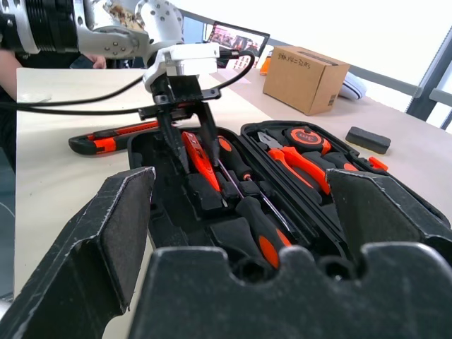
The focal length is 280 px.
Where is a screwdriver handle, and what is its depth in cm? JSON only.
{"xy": [229, 155], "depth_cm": 32.9}
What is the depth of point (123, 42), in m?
0.285
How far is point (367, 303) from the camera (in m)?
0.040
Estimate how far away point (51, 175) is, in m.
0.302
